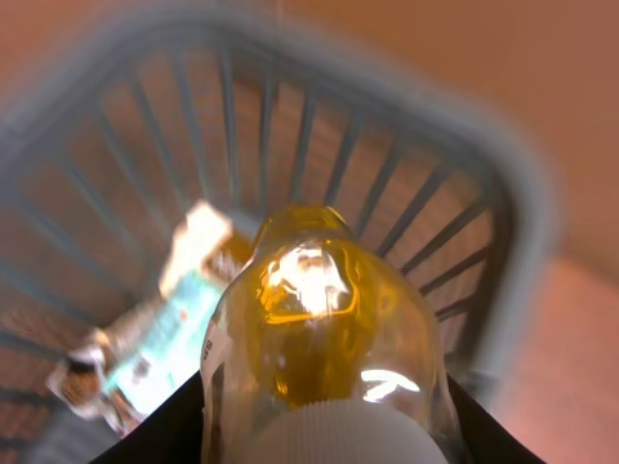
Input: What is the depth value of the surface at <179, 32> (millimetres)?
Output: 276 millimetres
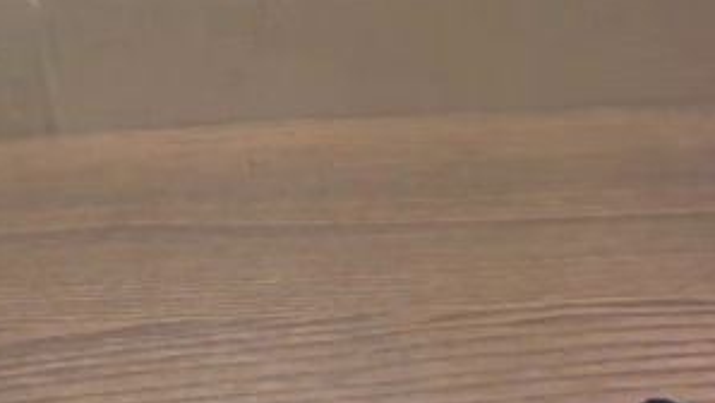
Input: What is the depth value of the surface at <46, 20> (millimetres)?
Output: 575 millimetres
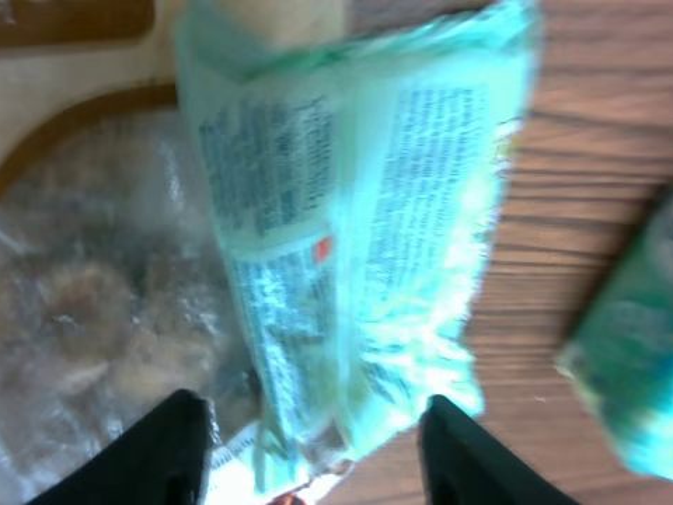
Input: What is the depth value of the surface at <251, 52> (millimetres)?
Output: 104 millimetres
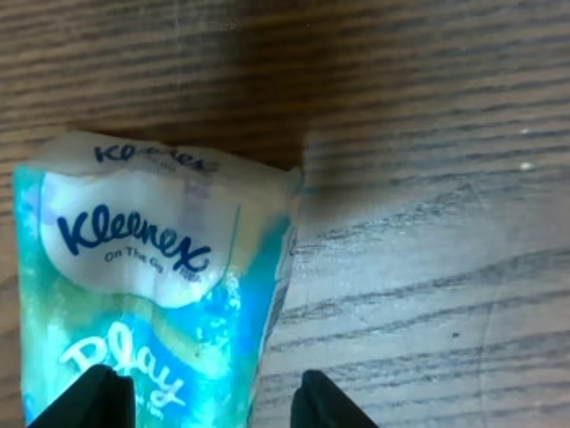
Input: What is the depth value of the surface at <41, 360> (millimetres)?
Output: 104 millimetres
